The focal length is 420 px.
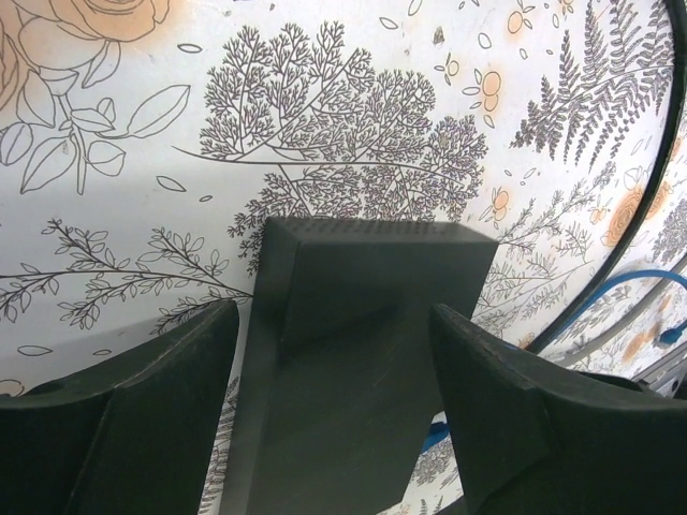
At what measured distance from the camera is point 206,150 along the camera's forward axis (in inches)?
4.88

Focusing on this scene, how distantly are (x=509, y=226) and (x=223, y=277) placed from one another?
0.156 meters

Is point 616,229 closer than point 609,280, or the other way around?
point 616,229

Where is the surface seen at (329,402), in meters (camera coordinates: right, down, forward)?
(-0.002, 0.055, 0.163)

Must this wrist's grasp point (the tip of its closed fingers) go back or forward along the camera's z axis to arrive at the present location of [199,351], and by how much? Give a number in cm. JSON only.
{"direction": "back", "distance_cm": 3.9}

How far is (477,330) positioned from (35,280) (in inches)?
4.73

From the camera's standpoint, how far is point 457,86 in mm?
165

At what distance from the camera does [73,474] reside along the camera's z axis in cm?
6.1

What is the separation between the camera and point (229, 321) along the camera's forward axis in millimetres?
139

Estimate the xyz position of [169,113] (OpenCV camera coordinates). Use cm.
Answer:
(-4.5, -4.1, 11.4)

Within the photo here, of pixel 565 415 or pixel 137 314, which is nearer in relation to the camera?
pixel 565 415

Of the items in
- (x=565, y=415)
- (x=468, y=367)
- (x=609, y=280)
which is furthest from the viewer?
(x=609, y=280)

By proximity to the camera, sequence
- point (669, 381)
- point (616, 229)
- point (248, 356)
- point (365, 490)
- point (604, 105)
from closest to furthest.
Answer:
point (248, 356) < point (365, 490) < point (604, 105) < point (616, 229) < point (669, 381)

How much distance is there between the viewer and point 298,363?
14.6 centimetres

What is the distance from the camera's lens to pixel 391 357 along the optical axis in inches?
6.79

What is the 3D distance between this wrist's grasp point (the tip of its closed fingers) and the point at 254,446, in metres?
0.059

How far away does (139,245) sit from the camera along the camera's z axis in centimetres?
12.5

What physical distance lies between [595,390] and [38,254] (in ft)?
0.438

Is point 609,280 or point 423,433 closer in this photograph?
point 423,433

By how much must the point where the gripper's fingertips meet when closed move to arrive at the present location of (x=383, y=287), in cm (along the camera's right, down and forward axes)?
(1.9, -0.9, 0.4)

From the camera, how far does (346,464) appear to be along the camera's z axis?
187 millimetres

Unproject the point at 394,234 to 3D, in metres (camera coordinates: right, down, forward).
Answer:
(0.022, -0.010, 0.158)

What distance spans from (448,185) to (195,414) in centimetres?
13.7

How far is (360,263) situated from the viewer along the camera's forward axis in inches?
5.62

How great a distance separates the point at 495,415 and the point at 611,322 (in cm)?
36.0

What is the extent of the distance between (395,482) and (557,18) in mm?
232

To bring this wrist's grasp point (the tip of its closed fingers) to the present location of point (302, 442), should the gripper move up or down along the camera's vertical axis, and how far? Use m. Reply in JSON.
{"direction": "down", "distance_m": 0.053}
